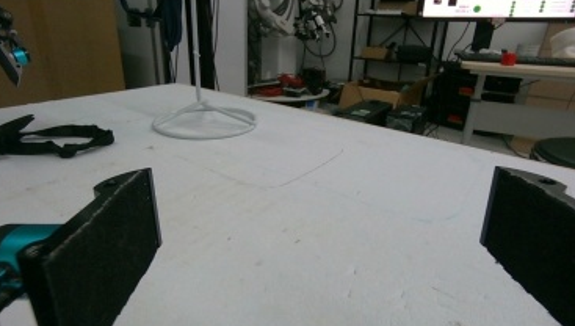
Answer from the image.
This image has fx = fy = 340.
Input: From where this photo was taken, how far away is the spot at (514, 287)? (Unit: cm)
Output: That's 18.9 cm.
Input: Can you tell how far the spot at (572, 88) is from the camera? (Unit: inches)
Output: Around 73.7 in.
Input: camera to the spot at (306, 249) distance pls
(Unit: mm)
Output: Around 214 mm.
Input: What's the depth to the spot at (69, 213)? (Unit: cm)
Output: Its depth is about 24.2 cm.
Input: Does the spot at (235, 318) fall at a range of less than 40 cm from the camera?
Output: Yes.
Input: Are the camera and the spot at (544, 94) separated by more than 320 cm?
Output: No.
